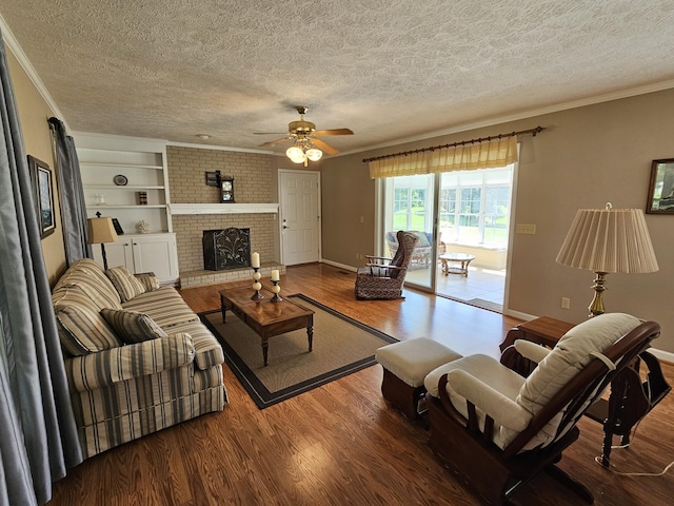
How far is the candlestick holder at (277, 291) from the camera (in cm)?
323.4
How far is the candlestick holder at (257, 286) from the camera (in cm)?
332.2
